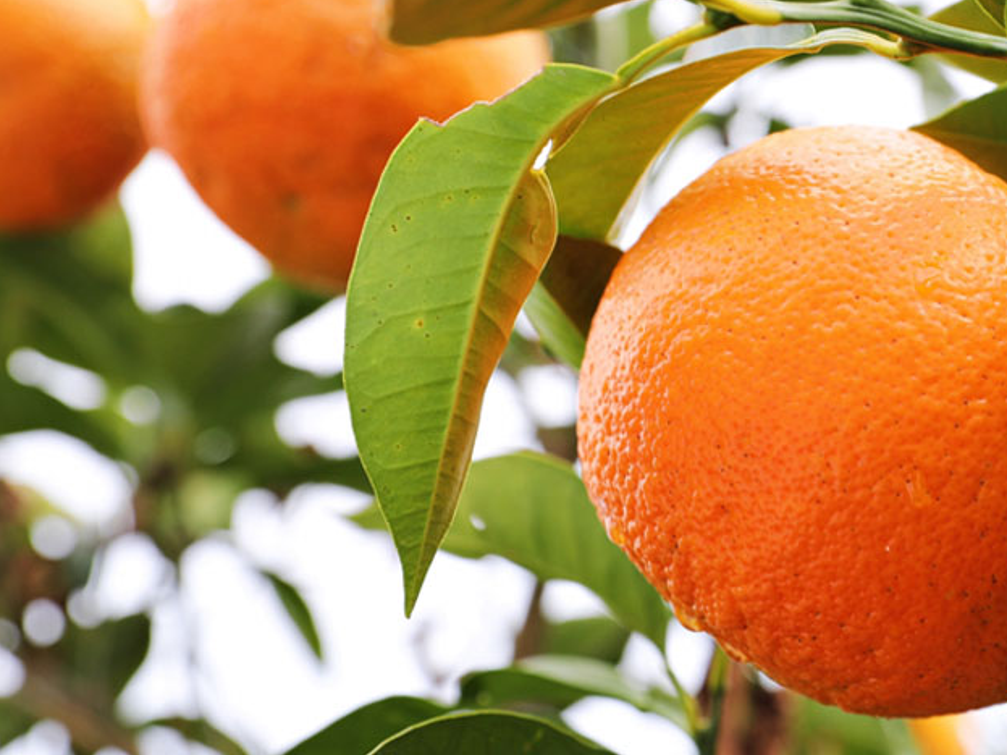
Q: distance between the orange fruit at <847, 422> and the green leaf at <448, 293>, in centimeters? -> 5.6 centimeters
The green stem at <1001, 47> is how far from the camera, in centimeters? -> 31.9 centimeters
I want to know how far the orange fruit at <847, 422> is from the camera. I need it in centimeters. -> 30.6 centimeters
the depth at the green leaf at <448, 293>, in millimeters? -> 317 millimeters
